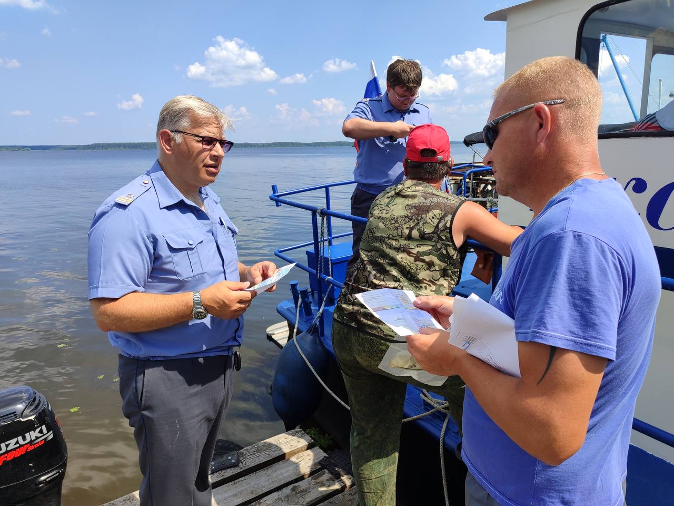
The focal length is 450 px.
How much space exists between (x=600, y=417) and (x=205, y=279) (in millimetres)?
1588

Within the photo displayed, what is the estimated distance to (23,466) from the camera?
2189 mm

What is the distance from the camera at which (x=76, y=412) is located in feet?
18.0

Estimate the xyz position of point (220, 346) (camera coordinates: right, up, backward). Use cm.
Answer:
(-54, -44, -212)

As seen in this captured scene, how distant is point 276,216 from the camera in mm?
18156

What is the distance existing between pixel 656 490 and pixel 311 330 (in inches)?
98.5

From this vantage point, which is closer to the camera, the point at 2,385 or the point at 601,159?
the point at 601,159

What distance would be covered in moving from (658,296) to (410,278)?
1.10 meters

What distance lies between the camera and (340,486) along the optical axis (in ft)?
9.81

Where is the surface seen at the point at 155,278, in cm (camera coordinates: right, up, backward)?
(-77, -11, -193)

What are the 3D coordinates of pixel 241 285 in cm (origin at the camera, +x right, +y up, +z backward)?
(-42, -15, -202)

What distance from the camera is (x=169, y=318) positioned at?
6.10 feet

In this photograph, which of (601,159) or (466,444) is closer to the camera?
(466,444)

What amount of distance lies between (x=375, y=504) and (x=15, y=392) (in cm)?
193

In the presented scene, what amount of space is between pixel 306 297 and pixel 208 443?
2291 millimetres

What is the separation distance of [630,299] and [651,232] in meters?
1.86

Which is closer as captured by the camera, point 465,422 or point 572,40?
point 465,422

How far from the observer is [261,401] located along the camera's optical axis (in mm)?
5805

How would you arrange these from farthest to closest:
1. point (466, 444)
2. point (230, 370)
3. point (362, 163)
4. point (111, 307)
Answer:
point (362, 163) > point (230, 370) > point (111, 307) > point (466, 444)

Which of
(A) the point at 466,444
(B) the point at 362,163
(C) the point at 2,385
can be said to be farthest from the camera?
(C) the point at 2,385

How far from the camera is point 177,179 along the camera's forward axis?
83.4 inches

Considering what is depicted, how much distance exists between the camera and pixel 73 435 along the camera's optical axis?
5.06 m

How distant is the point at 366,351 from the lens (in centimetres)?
202
